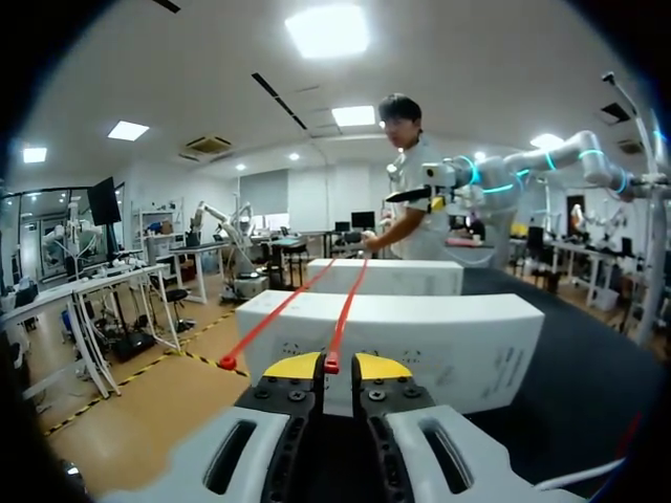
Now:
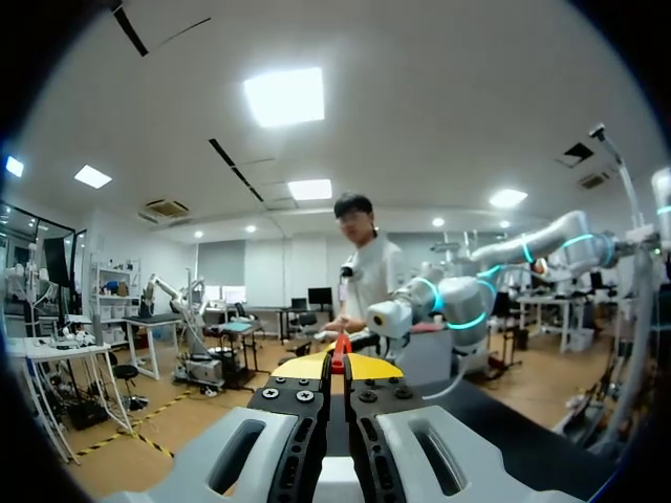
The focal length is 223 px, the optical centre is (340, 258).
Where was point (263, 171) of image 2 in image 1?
[307, 99]
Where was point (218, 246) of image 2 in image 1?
[260, 178]
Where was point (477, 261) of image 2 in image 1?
[508, 163]
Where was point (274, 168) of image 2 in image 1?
[317, 96]
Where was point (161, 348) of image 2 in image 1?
[208, 276]
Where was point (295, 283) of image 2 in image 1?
[338, 208]
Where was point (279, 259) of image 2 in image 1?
[322, 186]
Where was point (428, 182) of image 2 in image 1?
[469, 114]
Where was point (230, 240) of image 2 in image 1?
[272, 170]
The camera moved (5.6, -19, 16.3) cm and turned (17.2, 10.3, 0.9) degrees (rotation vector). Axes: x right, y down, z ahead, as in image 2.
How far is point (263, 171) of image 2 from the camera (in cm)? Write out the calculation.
Same point in image 1: (307, 99)
Lens distortion: too large to triangulate
Depth: about 252.0 cm
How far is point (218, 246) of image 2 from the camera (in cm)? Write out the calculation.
Same point in image 1: (260, 178)
Lens distortion: too large to triangulate
Depth: about 519.0 cm
